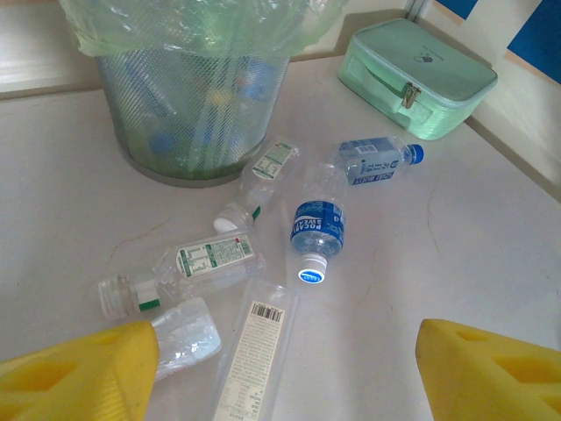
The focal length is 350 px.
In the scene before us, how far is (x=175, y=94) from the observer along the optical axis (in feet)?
1.134

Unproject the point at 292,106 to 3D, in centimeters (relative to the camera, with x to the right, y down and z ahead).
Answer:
(2.1, -18.9, 63.1)

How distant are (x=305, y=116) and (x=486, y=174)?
0.347 metres

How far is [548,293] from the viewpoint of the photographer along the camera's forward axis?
1.587ft

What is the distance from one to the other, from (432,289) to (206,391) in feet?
0.992

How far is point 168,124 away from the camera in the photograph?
379mm

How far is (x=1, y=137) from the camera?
0.456 metres

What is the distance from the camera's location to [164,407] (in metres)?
0.309

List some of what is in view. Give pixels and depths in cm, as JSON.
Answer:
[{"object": "loose bottles", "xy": [210, 259], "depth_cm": 34.3}, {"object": "blue-labelled bottle", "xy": [317, 226], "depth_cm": 39.3}]

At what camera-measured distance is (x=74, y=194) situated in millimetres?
425

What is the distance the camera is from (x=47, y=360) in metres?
0.071

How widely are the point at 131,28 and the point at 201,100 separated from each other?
9.2cm

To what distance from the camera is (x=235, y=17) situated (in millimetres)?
276

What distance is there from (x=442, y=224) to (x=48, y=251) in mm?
524

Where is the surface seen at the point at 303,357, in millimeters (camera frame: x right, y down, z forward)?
(24, 155, 362)

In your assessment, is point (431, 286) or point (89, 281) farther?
point (431, 286)

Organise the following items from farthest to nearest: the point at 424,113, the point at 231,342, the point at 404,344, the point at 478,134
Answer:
the point at 478,134, the point at 424,113, the point at 404,344, the point at 231,342

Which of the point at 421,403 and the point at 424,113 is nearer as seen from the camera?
the point at 421,403
